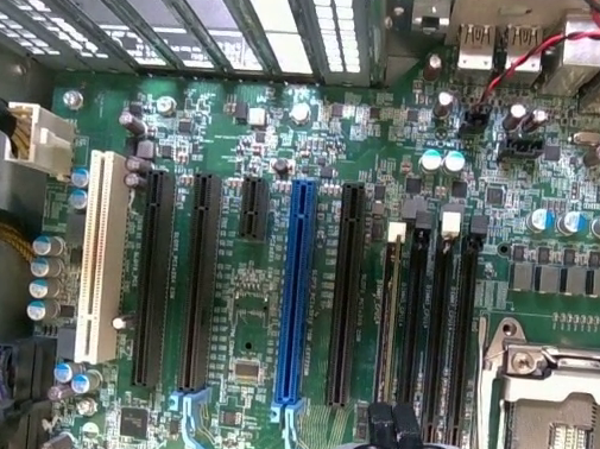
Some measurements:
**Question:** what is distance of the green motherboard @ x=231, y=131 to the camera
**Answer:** about 7.8 in

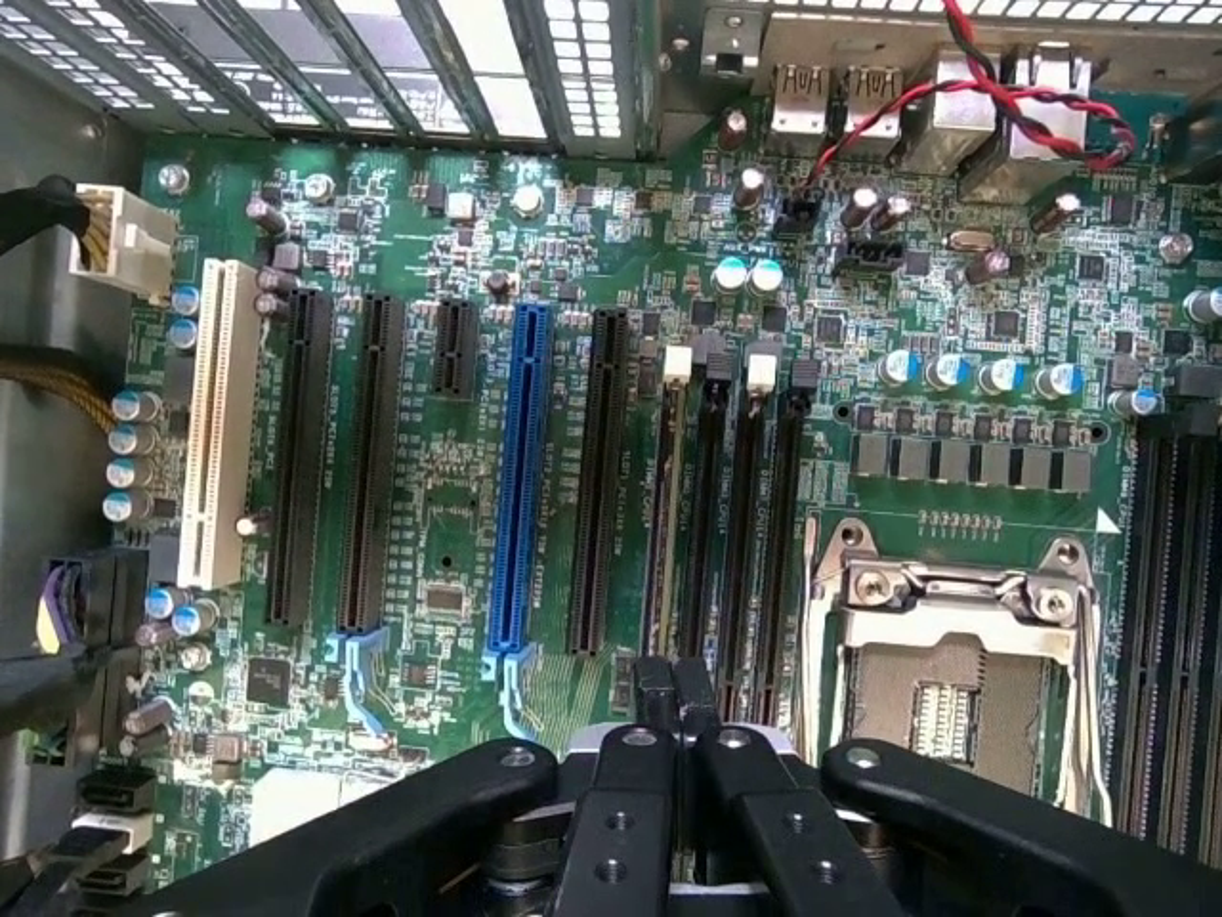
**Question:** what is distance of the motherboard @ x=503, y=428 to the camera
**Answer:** about 8.0 in

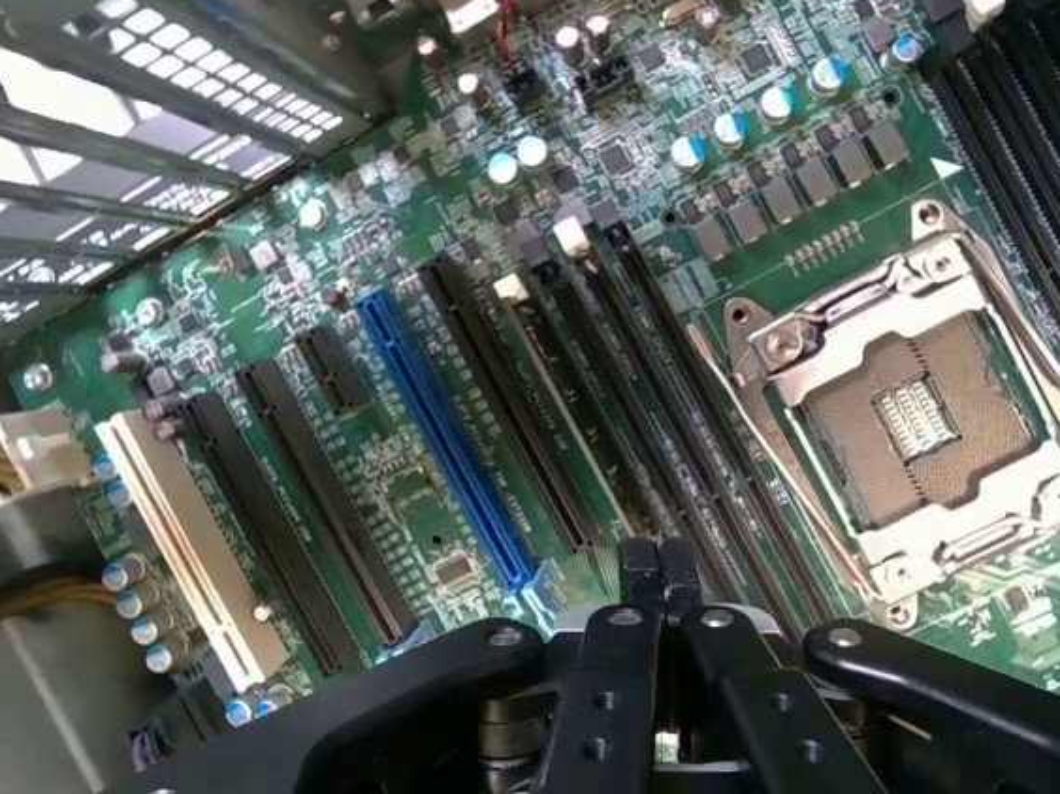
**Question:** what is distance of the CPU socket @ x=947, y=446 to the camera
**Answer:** about 7.8 in

